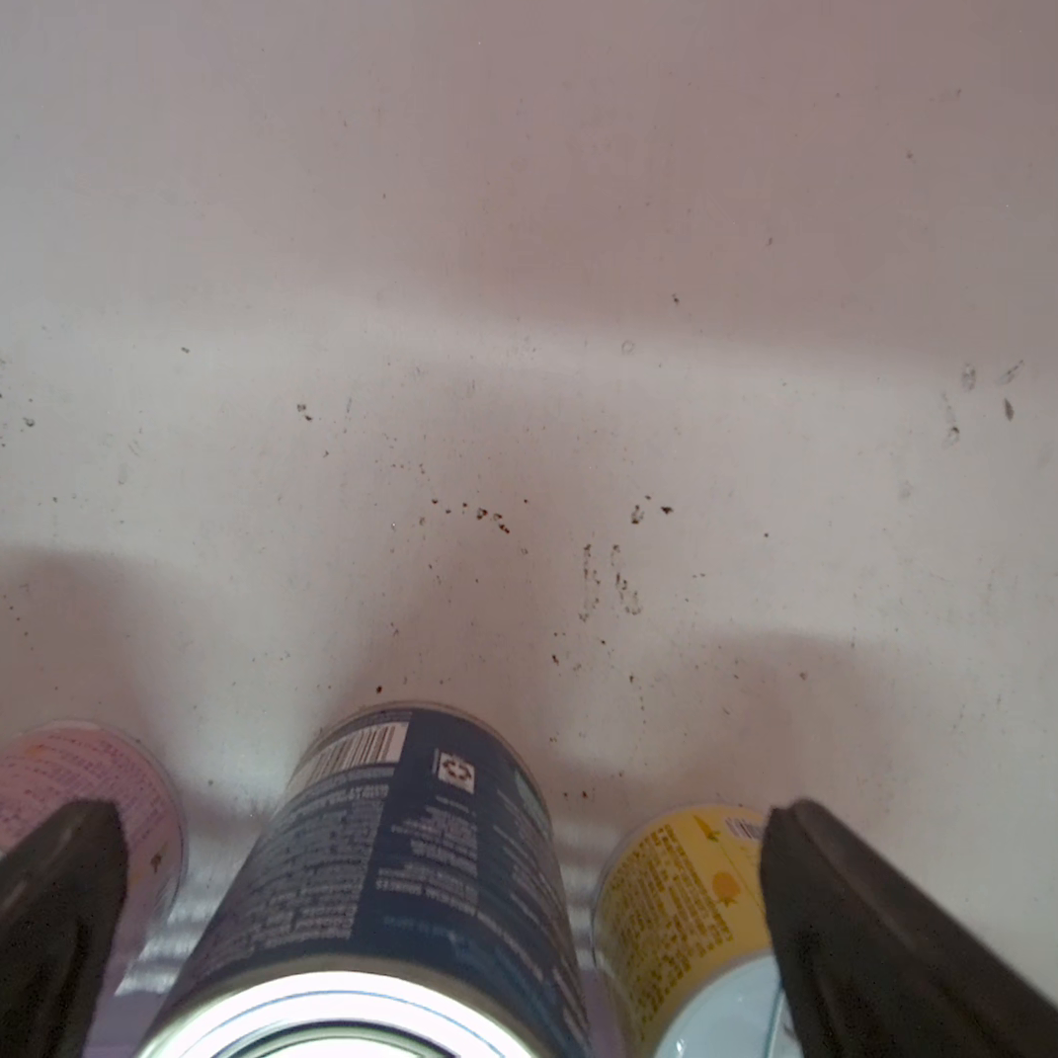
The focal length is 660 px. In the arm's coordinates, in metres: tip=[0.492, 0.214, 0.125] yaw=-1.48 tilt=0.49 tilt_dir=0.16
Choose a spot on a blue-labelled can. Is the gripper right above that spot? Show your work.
Blue-labelled can: at (389, 856)
Where the gripper would land: (472, 648)
Gap right in the image ≈ -0.014 m
Gap up in the image ≈ -0.019 m
Image right, in the arm's axes = (cos(yaw), sin(yaw)) = (cos(-1.48), sin(-1.48)) = (0.091, -0.996)
Image up, in the arm's axes = (-sin(yaw), cos(yaw)) = (0.996, 0.091)
Move = gap right * image right + gap up * image up = -0.014 * (0.091, -0.996) + (-0.019) * (0.996, 0.091) = (-0.020, 0.012) m
Target = tip + move = (0.492, 0.214) + (-0.020, 0.012) = (0.472, 0.226) m
Length of the move = sqrt((-0.020)^2 + 0.012^2) = 0.023 m
Lined up (within 0.02 m)? 0.023 >= 0.02, so no
